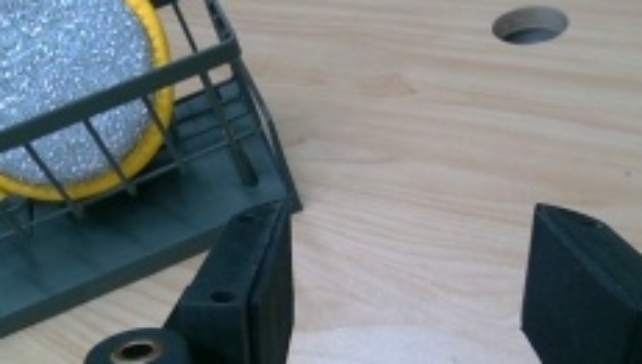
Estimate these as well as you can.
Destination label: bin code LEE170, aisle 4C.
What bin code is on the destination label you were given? LEE170
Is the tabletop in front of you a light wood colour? Yes, the tabletop has a light wood colour.
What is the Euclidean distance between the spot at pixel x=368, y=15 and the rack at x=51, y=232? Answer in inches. 10.9
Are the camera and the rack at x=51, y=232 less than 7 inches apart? no
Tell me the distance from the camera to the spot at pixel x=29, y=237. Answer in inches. 13.2
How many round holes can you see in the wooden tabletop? One hole.
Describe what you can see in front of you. A dark rack with thin bars stands at the left on a light wooden tabletop, holding a round, sparkly silver item with a yellow edge. There is a round hole in the tabletop at the upper right. Your two black gripper fingers show at the bottom, with open space between them.
